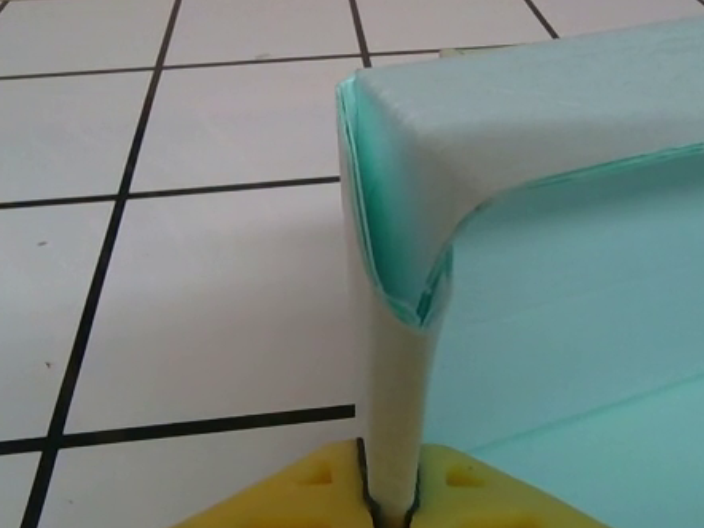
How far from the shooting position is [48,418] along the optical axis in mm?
165

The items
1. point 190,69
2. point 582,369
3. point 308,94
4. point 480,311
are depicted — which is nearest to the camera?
point 480,311

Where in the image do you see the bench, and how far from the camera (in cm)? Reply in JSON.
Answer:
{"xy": [195, 329], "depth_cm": 18.5}

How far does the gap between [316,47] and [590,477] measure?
246mm

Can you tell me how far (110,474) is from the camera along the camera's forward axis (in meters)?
0.15

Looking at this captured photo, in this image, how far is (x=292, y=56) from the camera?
0.31 m

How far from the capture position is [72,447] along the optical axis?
0.520 feet

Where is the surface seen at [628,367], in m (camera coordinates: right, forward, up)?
(0.065, 0.145, -0.024)

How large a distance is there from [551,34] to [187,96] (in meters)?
0.19

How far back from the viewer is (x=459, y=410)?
13.2 centimetres

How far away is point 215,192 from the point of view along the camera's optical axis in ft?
0.76

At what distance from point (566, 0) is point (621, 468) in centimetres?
29.2

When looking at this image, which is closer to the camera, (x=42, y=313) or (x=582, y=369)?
(x=582, y=369)

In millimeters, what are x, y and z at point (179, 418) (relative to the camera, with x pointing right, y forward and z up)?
(-44, 163, -39)

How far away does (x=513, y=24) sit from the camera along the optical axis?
32.9cm

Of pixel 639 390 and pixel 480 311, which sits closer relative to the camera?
pixel 480 311

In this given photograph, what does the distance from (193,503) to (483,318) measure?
82 millimetres

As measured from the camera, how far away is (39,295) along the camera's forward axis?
0.20 m
